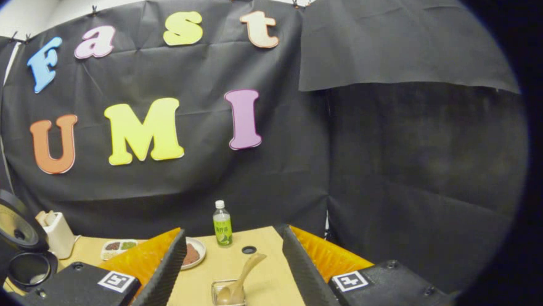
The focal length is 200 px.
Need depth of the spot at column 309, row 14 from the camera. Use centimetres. 93.5
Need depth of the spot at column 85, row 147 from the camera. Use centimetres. 58.0
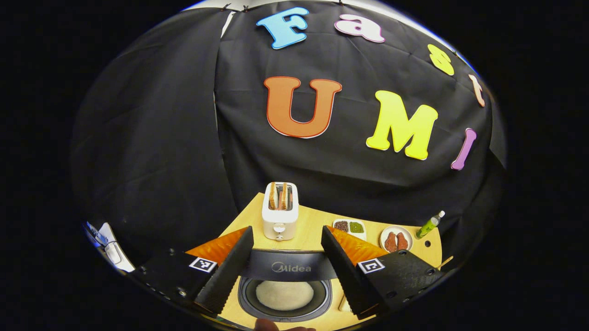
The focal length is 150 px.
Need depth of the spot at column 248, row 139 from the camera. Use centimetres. 64.4
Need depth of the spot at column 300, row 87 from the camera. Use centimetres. 50.4
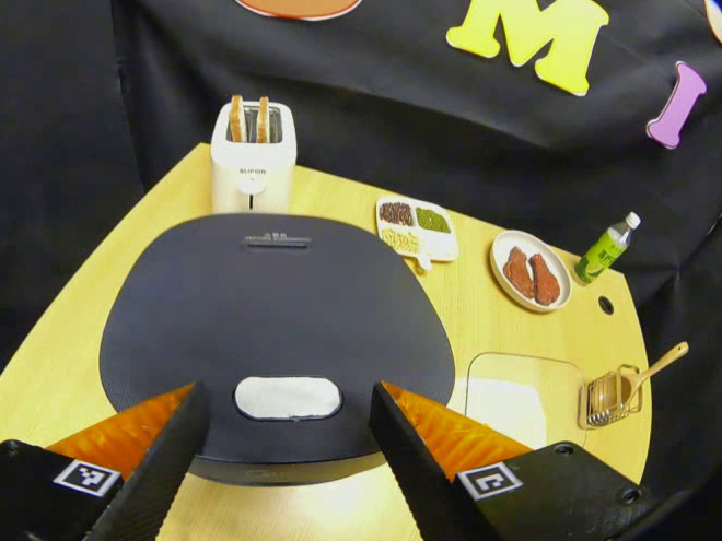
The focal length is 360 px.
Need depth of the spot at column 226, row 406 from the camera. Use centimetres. 14.7
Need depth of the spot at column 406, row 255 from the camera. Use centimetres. 53.3
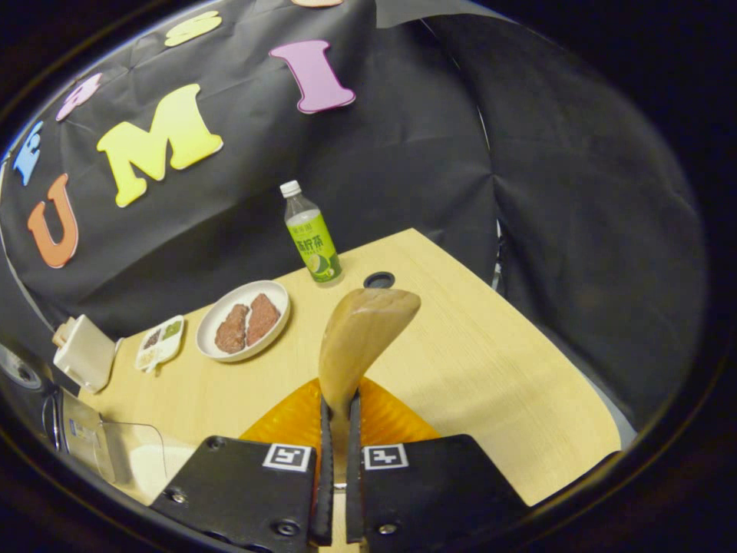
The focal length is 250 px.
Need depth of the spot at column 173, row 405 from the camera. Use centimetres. 25.5
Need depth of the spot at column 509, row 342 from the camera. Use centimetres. 25.6
